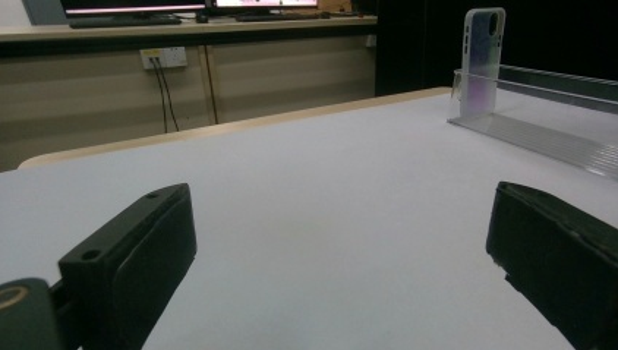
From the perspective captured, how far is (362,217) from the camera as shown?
10.56 inches

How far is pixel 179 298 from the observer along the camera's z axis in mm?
198

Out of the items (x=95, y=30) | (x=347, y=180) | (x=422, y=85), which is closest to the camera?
(x=347, y=180)

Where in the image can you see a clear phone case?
(484,60)

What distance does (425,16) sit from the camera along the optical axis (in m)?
1.355

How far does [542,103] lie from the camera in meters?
0.352

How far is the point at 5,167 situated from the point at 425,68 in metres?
1.737

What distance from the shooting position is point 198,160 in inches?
14.21

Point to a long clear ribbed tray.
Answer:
(542, 135)

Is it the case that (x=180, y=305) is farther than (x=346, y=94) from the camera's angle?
No

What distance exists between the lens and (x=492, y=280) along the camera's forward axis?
0.207 meters

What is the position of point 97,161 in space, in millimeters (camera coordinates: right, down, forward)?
(-238, -15, 355)

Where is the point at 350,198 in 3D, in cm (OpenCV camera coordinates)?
(3.9, 2.2, 29.5)

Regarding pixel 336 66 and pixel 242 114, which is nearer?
pixel 242 114

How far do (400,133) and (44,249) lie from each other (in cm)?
38.7

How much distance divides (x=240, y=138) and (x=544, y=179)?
1.126 feet

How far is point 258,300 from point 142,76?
4.453 feet

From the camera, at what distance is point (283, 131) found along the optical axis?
1.417 feet

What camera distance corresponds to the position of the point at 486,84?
0.398 metres
